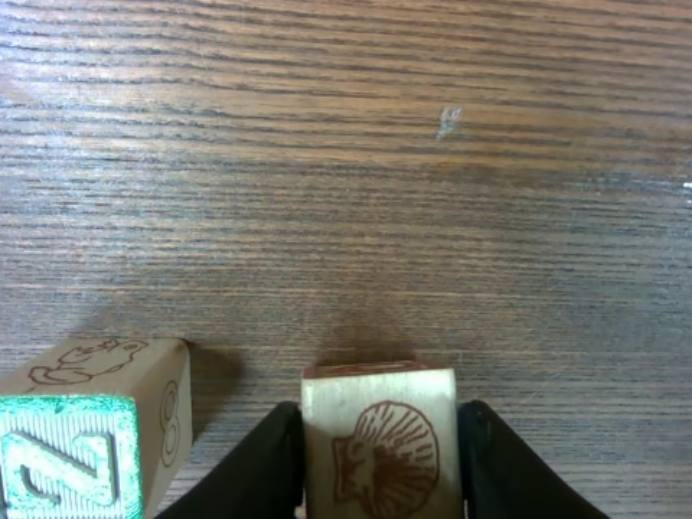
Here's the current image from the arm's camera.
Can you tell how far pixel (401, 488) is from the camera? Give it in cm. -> 8.6 cm
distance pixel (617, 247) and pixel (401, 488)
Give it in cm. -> 7.9 cm
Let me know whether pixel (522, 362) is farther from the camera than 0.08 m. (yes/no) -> yes
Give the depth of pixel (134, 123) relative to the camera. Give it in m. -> 0.109 m
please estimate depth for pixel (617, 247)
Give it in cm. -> 11.3 cm
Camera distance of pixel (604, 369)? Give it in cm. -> 11.9 cm
